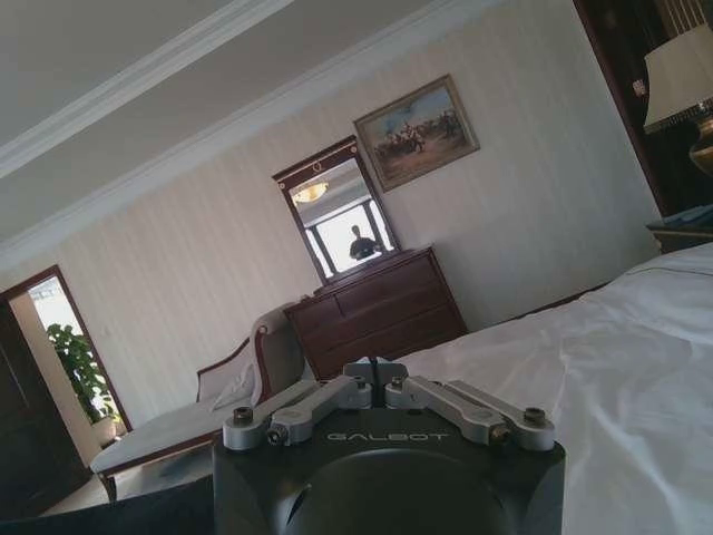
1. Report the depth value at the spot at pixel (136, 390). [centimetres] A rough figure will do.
Roughly 395 centimetres
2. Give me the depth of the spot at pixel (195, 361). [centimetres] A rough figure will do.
Roughly 383 centimetres
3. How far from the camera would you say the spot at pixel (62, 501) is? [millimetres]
Roughly 3854 millimetres
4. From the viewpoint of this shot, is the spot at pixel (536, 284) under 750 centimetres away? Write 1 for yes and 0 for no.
1
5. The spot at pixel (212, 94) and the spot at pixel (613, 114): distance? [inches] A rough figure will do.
Roughly 111 inches
